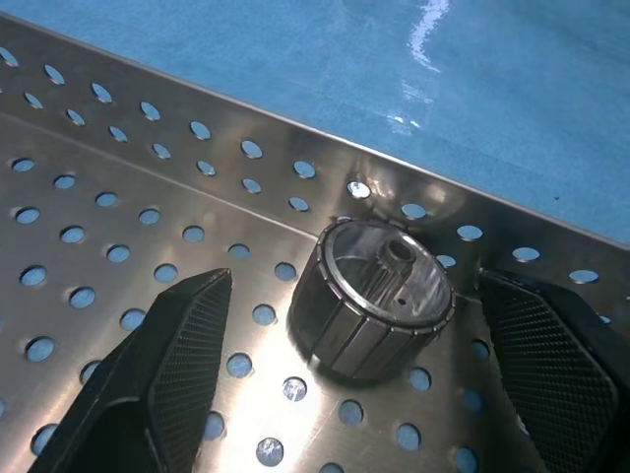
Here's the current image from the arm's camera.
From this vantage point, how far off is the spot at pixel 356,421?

roughly 9.7 cm

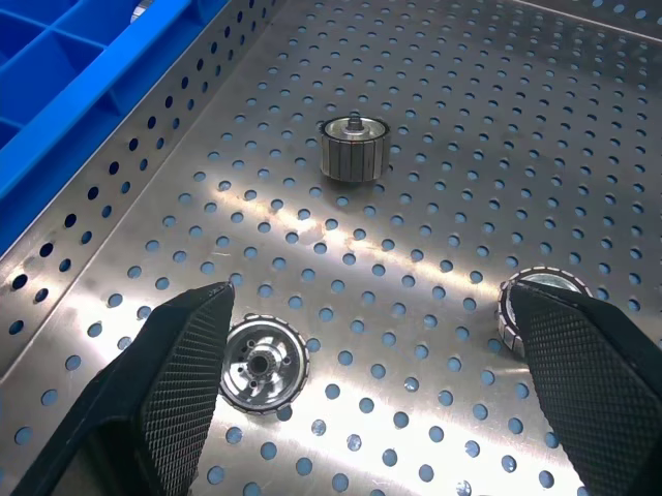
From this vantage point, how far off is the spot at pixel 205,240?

roughly 23.4 cm

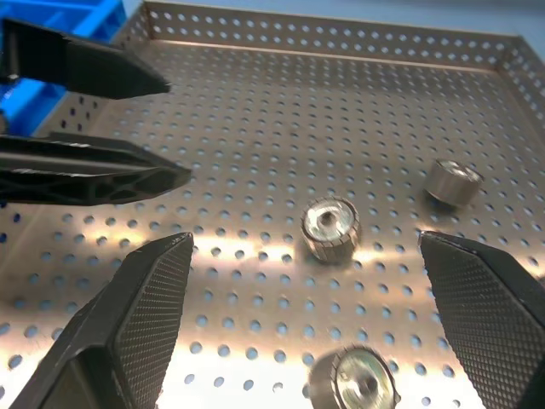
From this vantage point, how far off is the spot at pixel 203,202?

roughly 26.6 cm

